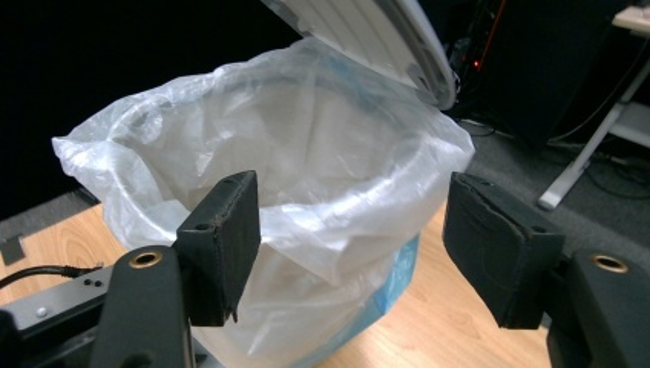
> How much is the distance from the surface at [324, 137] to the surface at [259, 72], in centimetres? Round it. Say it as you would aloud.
nine centimetres
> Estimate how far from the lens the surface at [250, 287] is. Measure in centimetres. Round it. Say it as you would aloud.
eighteen centimetres
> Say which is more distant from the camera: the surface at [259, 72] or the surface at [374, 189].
the surface at [259, 72]
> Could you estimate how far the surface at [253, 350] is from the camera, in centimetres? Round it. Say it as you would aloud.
twenty centimetres
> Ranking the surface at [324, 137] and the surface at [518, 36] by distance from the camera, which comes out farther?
the surface at [518, 36]
